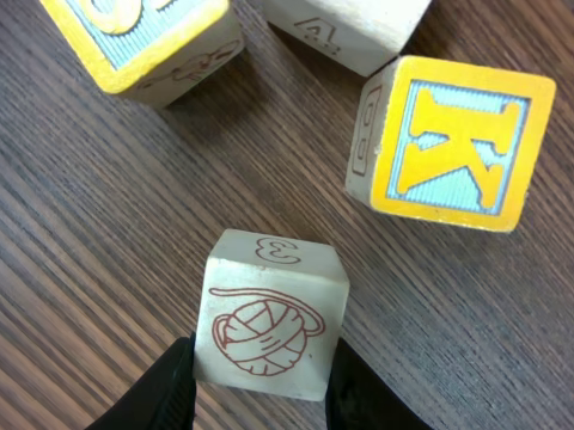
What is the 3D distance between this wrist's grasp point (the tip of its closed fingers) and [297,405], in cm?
3.6

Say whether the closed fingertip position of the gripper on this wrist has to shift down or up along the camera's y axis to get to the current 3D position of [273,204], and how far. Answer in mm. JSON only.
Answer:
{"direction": "up", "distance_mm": 37}

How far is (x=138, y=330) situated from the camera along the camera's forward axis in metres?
0.114

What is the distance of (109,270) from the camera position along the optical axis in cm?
11.0

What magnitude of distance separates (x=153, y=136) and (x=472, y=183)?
78 millimetres

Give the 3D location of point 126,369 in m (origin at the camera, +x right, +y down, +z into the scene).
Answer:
(-0.050, 0.048, 0.116)

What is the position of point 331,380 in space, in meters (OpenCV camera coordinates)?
(0.010, 0.036, 0.085)

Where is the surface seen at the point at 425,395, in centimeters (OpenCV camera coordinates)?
(4.1, 5.4, 11.9)

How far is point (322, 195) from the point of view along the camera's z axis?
107 mm

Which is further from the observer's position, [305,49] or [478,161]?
[305,49]

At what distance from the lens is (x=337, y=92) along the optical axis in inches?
4.01

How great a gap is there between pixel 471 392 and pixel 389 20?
4.21 inches

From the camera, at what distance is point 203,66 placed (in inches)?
3.54

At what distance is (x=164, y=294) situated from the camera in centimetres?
11.2

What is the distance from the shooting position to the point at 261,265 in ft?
0.268

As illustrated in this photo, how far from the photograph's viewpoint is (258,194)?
0.350 feet

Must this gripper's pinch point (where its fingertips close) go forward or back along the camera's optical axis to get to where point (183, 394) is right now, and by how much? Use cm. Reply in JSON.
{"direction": "back", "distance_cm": 1.7}

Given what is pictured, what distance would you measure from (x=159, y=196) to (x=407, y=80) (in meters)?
0.070

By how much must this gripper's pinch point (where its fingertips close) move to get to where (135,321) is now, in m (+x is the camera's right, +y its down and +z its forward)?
(-0.039, -0.002, 0.019)

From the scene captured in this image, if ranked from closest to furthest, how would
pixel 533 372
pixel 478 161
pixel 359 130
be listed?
pixel 478 161, pixel 359 130, pixel 533 372

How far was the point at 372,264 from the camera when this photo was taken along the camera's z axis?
0.364 ft

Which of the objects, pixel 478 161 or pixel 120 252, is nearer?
pixel 478 161

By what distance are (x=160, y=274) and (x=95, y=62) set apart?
2.39 inches

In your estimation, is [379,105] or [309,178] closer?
[379,105]

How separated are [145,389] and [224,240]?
0.039 meters

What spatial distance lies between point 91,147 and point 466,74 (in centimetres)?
9.2

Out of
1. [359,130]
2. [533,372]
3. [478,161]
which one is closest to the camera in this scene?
[478,161]
